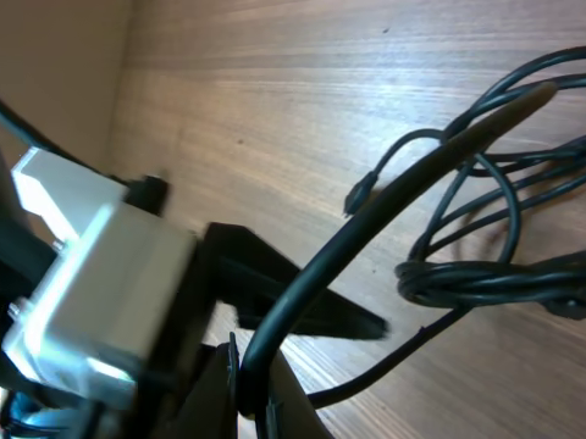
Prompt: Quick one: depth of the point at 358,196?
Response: 35.2 centimeters.

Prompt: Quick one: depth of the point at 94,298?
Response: 8.5 centimeters.

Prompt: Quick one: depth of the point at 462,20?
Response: 30.6 centimeters.

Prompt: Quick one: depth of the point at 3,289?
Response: 14.5 centimeters.

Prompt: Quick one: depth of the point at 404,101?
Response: 33.5 centimeters.

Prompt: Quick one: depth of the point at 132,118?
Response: 66.9 centimeters.

